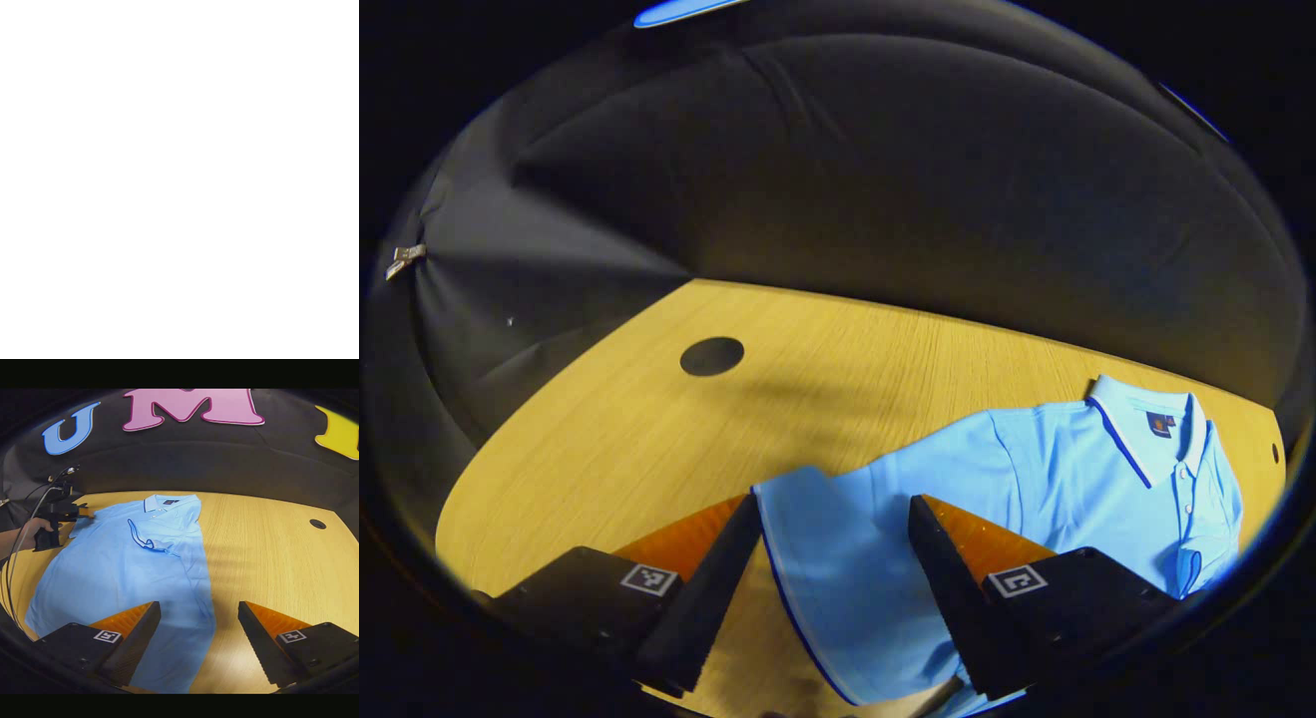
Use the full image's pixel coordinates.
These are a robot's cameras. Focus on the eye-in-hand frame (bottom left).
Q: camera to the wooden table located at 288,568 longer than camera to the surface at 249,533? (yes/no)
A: No
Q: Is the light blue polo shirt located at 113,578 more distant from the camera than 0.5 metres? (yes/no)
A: No
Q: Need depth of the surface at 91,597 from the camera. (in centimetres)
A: About 23.1 centimetres
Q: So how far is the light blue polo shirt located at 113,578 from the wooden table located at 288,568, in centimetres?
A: About 34.7 centimetres
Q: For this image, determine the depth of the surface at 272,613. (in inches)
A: About 3.7 inches
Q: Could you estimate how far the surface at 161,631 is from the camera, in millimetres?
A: About 179 millimetres
